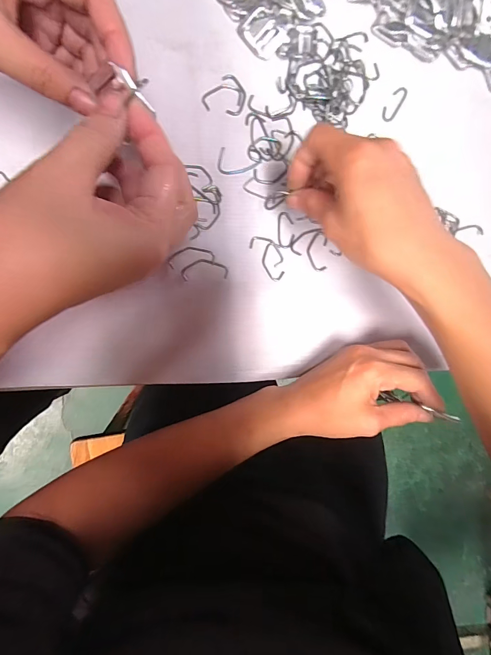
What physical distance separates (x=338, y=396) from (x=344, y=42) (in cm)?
30.3

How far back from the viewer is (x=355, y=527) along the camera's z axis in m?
0.330

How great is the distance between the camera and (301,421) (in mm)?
273

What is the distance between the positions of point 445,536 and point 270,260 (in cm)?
127.6

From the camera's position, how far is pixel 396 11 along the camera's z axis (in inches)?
11.98

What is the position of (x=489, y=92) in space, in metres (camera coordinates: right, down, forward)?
(0.223, -0.215, 0.320)

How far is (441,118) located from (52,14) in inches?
12.21

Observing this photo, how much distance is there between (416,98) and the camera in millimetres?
314

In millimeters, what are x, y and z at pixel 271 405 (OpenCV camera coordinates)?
(21, 63, 281)

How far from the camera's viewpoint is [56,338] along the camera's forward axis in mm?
285

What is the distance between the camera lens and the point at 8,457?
1.049m

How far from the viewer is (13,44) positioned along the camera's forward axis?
167mm

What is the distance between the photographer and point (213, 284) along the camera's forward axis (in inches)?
11.88

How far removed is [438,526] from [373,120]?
1295mm

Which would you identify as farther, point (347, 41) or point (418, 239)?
point (347, 41)

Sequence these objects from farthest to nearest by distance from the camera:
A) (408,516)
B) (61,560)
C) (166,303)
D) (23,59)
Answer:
(408,516)
(166,303)
(61,560)
(23,59)

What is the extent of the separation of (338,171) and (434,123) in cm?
18.6

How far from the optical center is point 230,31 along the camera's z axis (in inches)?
11.66

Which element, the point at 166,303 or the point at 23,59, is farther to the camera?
the point at 166,303

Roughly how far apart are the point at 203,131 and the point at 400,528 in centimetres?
139.0

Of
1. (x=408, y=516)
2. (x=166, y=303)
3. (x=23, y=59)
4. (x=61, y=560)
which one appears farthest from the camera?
(x=408, y=516)

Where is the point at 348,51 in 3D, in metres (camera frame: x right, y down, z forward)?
(0.089, -0.240, 0.305)

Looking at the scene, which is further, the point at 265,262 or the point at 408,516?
the point at 408,516
